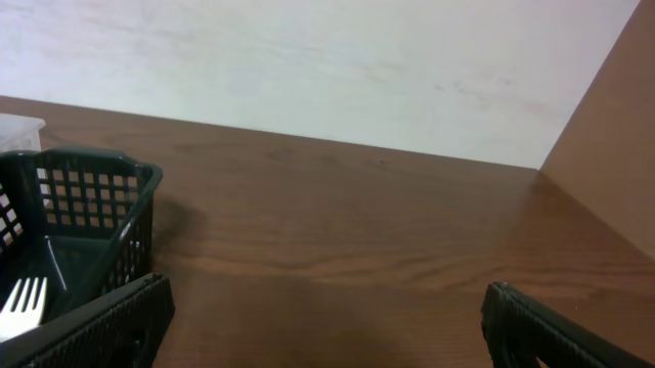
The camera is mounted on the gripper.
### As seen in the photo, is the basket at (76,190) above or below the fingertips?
above

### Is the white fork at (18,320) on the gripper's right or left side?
left

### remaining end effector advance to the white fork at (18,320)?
9.9 centimeters

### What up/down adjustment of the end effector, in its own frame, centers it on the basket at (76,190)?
6.3 centimeters down

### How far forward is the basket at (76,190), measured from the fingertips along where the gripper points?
20.3 centimeters

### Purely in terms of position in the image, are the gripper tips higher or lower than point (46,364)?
higher

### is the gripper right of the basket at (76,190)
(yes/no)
yes

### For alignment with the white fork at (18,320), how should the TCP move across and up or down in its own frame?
21.8 centimeters to the left and 11.6 centimeters down

